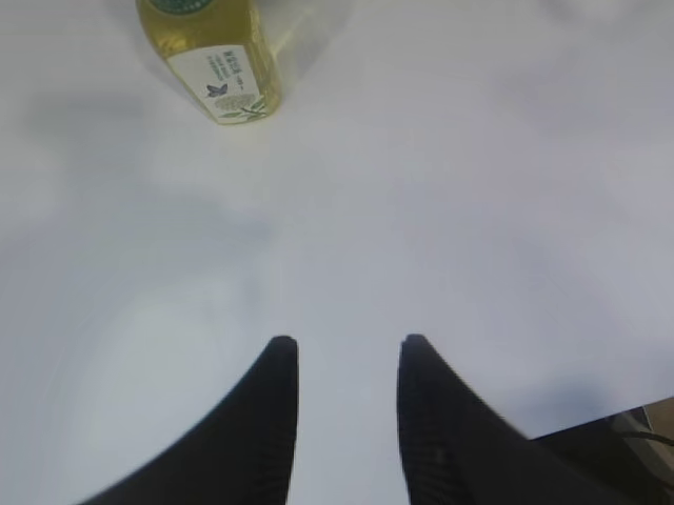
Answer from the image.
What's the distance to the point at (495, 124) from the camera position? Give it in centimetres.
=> 40.7 cm
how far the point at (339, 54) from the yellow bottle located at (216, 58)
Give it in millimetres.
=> 143 mm
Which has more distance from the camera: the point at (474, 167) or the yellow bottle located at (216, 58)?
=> the point at (474, 167)
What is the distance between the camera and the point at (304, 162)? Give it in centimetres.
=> 40.7 cm
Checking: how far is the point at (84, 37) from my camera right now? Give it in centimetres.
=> 42.4 cm
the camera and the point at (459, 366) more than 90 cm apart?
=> no
